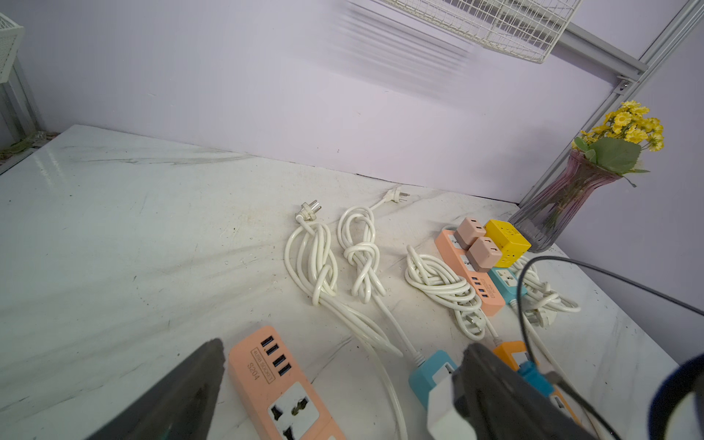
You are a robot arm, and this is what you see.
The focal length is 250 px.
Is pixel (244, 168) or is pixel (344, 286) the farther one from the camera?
It's pixel (244, 168).
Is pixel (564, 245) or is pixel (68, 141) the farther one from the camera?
It's pixel (564, 245).
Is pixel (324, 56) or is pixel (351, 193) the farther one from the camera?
It's pixel (351, 193).
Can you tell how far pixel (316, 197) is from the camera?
Around 504 mm.
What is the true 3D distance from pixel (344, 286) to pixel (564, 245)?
Around 698 mm, point to point.
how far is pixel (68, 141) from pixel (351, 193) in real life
Approximately 500 mm.
